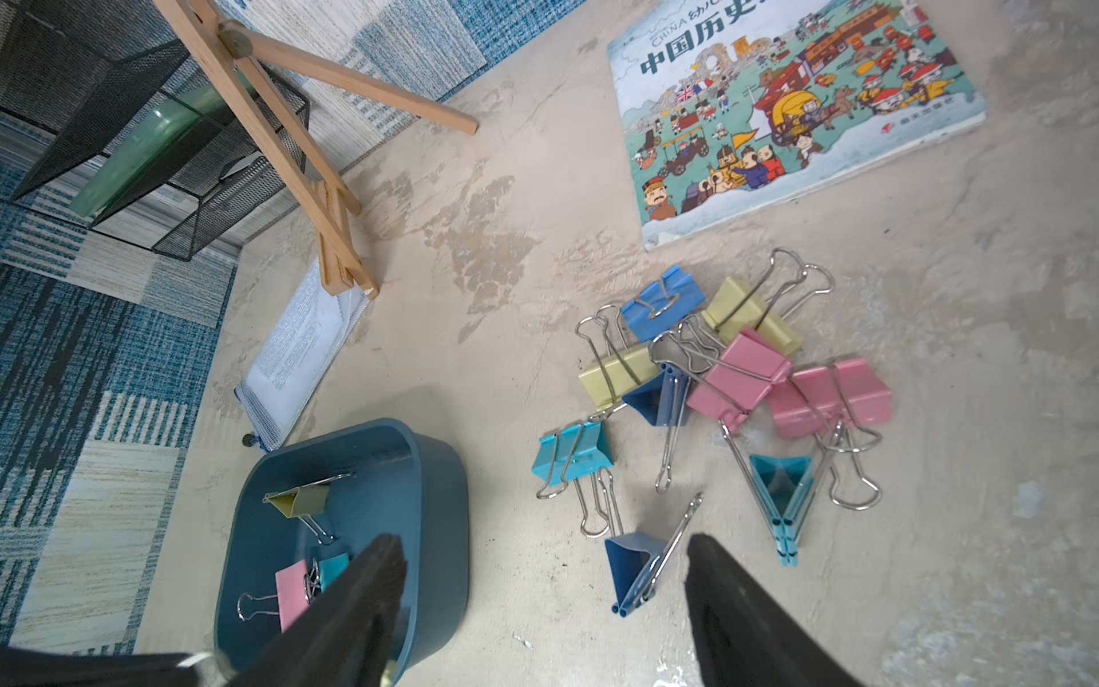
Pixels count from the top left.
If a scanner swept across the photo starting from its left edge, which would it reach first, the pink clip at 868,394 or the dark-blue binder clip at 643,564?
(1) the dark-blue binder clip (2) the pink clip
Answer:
1
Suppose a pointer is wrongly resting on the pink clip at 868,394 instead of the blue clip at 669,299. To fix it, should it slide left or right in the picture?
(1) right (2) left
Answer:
2
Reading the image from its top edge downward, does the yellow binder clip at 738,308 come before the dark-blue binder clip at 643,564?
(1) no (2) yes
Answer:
2
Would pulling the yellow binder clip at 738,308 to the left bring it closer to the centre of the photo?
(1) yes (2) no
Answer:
1
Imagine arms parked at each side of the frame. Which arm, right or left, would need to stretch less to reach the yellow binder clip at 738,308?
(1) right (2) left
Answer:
1
